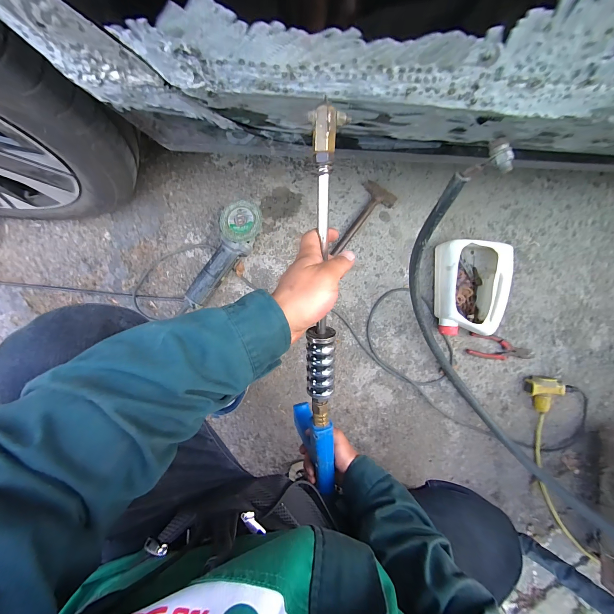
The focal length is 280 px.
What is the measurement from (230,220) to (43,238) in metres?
0.515

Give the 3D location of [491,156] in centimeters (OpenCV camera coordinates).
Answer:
(24.8, -20.2, 38.2)

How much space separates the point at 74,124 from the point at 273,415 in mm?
664

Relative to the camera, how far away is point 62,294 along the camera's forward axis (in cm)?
71.0

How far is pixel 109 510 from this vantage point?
19.9 cm

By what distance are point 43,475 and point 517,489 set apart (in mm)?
992

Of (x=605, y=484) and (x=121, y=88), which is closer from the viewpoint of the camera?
(x=121, y=88)

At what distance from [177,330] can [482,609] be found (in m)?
0.434

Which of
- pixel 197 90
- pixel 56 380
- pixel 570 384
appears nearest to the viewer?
pixel 56 380

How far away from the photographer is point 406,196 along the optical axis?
759 mm

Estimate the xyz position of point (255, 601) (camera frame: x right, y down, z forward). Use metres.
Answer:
(-0.030, 0.169, 0.157)

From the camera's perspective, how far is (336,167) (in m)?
0.735

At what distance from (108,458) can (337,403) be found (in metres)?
0.594

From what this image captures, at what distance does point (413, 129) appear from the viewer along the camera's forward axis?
370 mm

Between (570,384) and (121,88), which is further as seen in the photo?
(570,384)

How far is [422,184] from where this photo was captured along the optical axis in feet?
2.495

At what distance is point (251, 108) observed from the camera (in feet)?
1.071

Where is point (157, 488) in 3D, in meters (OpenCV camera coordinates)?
(-0.172, 0.209, 0.316)

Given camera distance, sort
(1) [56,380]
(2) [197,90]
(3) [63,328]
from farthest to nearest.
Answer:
(2) [197,90], (3) [63,328], (1) [56,380]

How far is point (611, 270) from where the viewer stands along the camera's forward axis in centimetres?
77.4

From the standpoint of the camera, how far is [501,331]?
2.467 feet

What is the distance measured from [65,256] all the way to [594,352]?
140.9 centimetres

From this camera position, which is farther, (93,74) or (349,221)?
(349,221)
